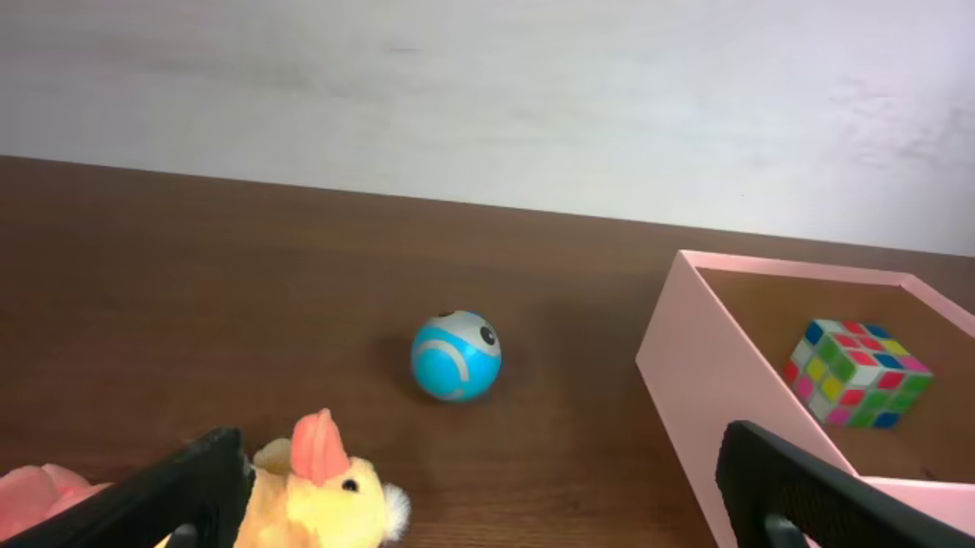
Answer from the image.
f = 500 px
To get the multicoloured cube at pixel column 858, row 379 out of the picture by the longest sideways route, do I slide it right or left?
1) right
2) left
2

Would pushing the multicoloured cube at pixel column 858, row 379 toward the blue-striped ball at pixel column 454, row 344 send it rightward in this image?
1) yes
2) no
2

